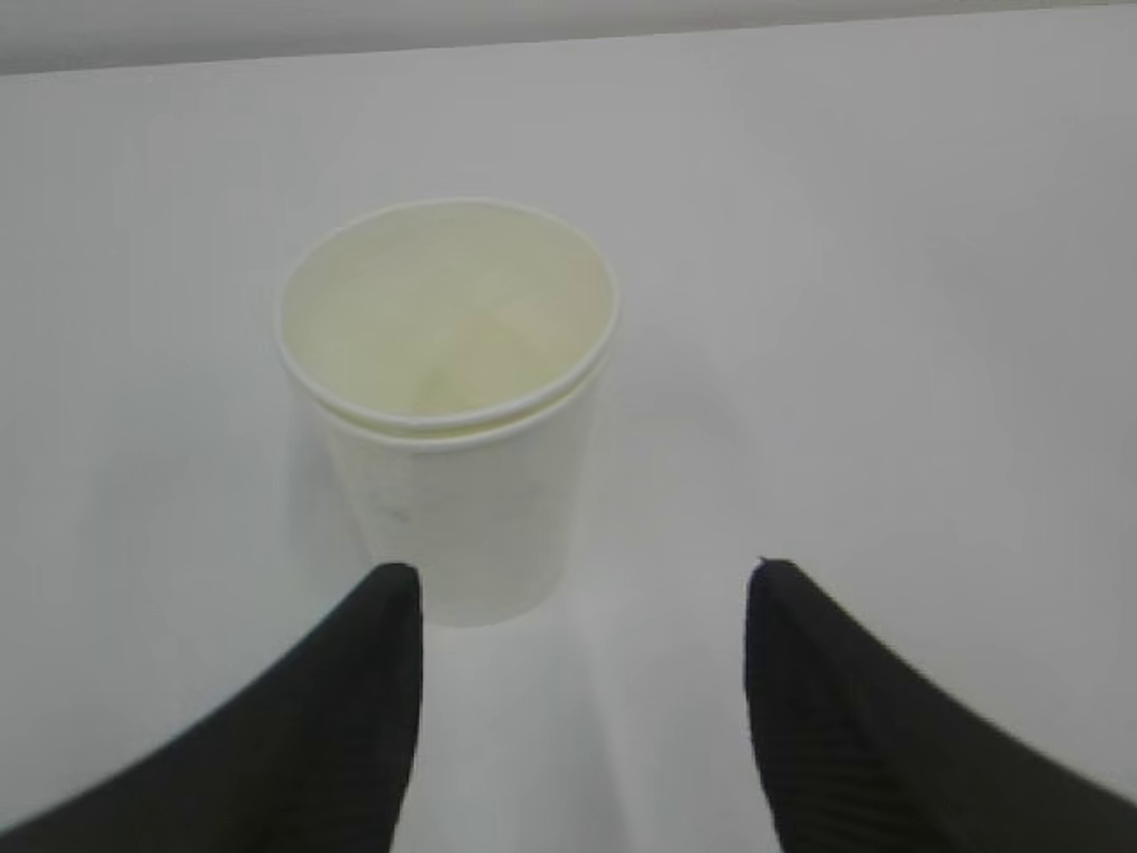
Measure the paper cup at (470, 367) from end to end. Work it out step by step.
Real size: about 9.7 cm
Endpoints: (397, 207), (561, 568)
Size in the image = sqrt((561 - 397)^2 + (568 - 207)^2) = 397 px
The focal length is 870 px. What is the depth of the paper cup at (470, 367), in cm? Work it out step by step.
Distance = focal length * real size / size in the image = 870 * 9.7 / 397 = 21.3 cm
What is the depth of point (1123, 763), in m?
0.19
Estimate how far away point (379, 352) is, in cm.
21.2
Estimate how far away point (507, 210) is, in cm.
20.0
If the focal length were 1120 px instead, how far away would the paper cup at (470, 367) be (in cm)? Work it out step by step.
Distance = focal length * real size / size in the image = 1120 * 9.7 / 397 = 27.4 cm
